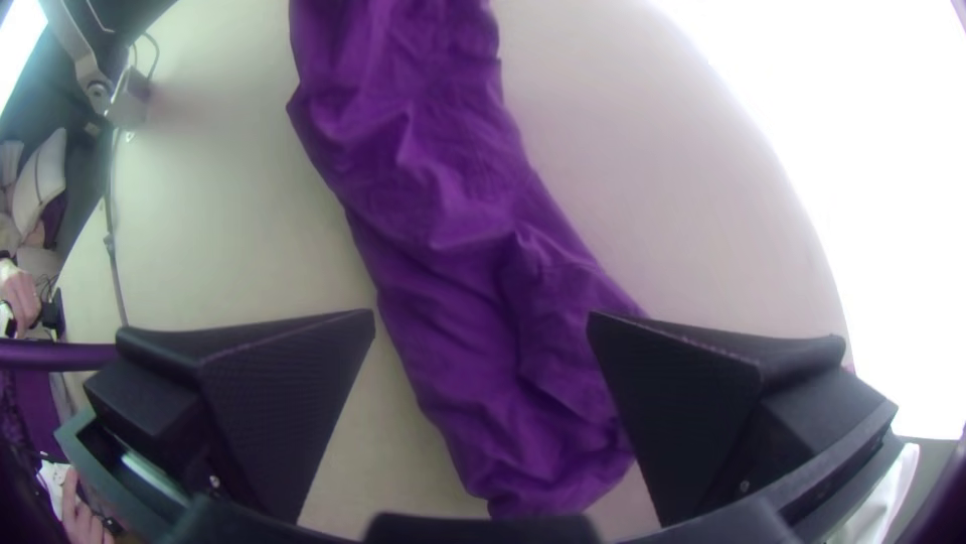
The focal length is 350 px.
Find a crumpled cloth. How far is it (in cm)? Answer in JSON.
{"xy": [473, 283], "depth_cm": 20.3}
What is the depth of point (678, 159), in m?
0.273
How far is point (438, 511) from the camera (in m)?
0.209
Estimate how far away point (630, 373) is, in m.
0.077
